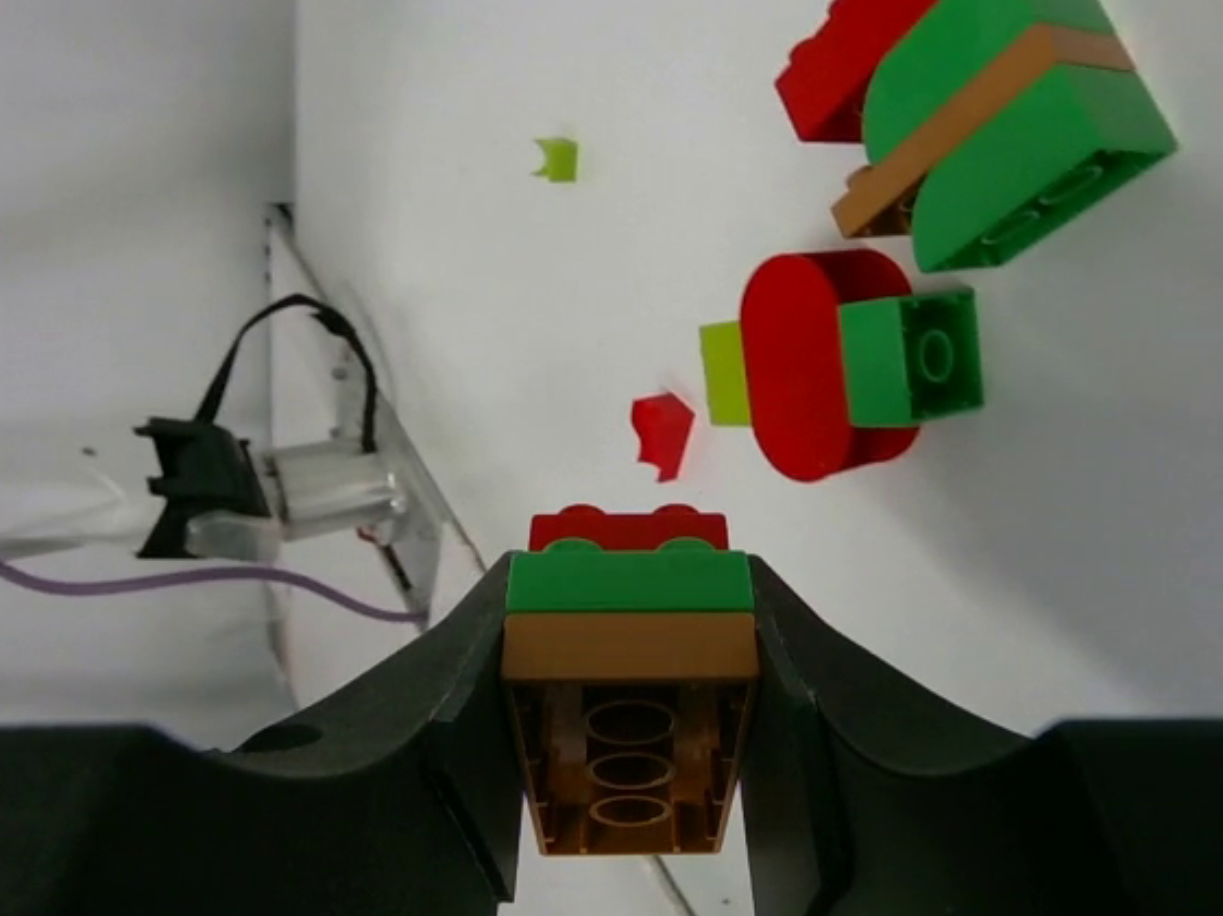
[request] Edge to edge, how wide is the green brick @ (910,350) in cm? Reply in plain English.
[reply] Just about 3.6 centimetres.
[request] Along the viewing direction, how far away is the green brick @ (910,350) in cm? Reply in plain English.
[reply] 21.1 centimetres or so.
